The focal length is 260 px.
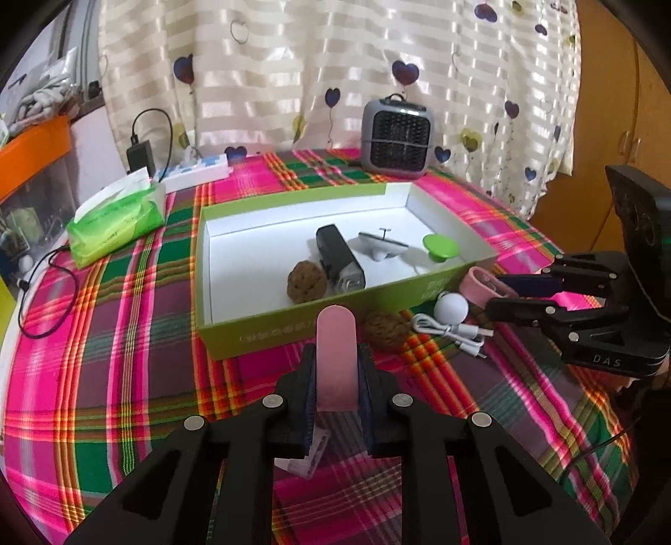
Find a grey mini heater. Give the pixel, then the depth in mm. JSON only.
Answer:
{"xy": [396, 141], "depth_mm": 358}

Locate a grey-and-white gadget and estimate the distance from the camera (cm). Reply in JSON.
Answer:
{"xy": [382, 245], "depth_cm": 21.8}

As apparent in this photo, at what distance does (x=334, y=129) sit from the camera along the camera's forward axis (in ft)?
1.592

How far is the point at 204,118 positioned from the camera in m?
0.356

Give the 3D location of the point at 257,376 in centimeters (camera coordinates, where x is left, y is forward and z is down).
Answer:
(4.7, 14.4, 5.6)

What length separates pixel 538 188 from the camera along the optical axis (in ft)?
2.210

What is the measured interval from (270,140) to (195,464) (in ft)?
1.780

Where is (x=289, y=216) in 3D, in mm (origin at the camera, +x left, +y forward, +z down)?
(49, 261, -71)

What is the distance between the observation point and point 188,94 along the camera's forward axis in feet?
1.033

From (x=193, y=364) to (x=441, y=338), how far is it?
17.3cm

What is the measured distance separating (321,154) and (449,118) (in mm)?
342

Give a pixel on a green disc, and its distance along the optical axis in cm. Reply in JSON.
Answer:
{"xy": [440, 247], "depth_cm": 20.1}

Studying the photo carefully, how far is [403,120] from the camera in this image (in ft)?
1.094

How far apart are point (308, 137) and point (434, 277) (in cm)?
45.2

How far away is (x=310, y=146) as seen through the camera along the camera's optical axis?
1.646 feet

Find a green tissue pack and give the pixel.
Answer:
(115, 218)

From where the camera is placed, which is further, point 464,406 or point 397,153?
point 397,153

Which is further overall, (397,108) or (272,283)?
(397,108)

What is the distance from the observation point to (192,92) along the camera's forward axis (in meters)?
0.313

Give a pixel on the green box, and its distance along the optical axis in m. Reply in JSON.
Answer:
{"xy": [294, 331], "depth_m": 0.155}

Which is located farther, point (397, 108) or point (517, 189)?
point (517, 189)

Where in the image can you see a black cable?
[75, 291]

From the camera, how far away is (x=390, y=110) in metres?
0.323
